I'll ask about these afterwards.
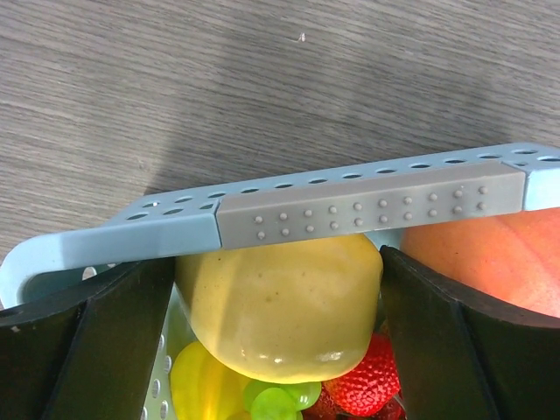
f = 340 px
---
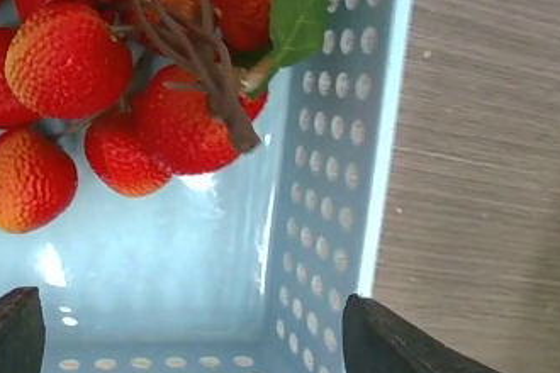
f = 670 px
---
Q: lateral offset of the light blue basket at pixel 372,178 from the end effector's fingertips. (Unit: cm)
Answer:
right: 6
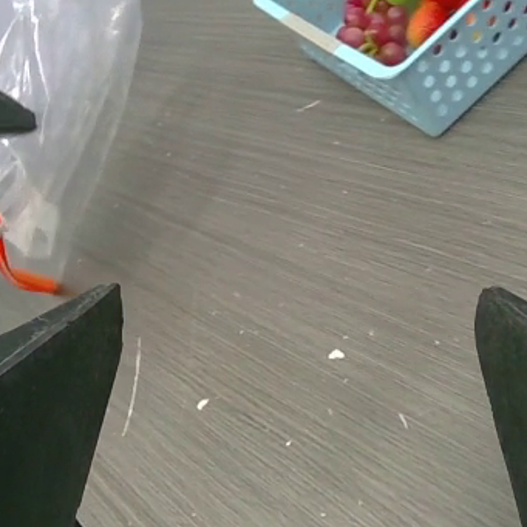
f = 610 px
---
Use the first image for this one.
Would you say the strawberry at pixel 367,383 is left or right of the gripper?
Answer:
right
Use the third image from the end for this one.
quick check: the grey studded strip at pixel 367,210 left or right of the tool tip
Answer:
right
